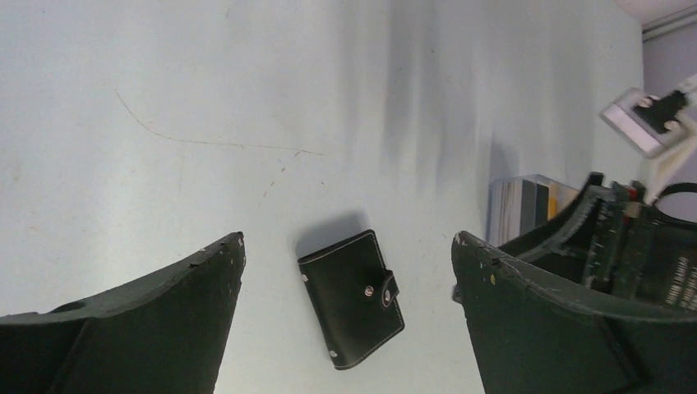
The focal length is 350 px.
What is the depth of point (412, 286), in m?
0.370
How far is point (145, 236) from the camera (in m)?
0.248
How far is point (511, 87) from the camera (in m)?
0.478
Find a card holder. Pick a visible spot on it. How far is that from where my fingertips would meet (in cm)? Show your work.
Where the fingertips would meet: at (347, 242), depth ≈ 14.9 cm
Card holder: at (349, 281), depth ≈ 31.2 cm
Ahead = object depth - fingertip depth = 31.2 - 14.9 = 16.3 cm
Right of the fingertips ≈ 0.0 cm
Down from the fingertips ≈ 5.5 cm
Straight-line distance = √(ahead² + right² + down²) = √(16.3² + 0.0² + 5.5²) = 17.2 cm
